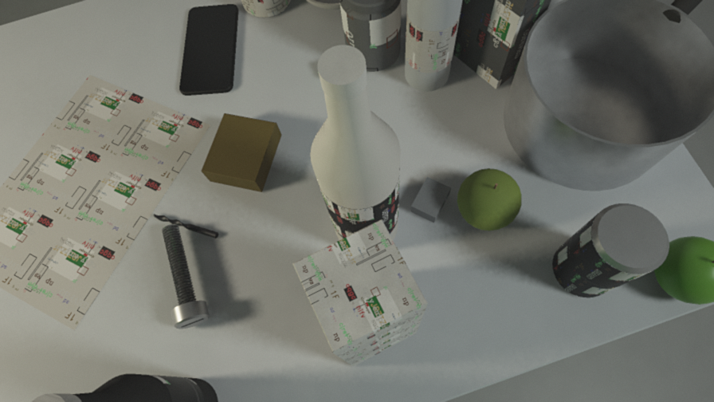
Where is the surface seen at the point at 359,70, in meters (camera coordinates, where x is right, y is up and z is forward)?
(0.002, 0.080, 0.291)

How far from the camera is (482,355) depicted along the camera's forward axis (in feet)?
1.665

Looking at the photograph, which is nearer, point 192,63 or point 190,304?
point 190,304

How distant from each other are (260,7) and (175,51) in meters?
0.139

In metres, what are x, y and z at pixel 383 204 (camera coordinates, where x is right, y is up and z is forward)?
(0.024, -0.003, 0.429)

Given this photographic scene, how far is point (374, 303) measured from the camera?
1.132ft

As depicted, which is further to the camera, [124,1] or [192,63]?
[124,1]

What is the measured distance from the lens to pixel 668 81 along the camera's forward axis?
569 millimetres

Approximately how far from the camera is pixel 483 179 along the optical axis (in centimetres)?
51.5

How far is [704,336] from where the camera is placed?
1334 millimetres

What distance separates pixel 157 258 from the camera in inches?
22.61

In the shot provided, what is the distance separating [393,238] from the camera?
555mm

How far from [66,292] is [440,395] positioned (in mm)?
449

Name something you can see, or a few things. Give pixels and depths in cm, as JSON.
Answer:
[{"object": "box", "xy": [362, 293], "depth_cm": 34.8}, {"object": "pot", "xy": [609, 89], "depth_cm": 61.3}, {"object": "bolt", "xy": [183, 282], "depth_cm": 53.1}]

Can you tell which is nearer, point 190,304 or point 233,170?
point 190,304

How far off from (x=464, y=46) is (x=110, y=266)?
1.718 feet

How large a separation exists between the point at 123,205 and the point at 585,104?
1.980 feet

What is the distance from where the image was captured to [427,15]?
51.0 centimetres
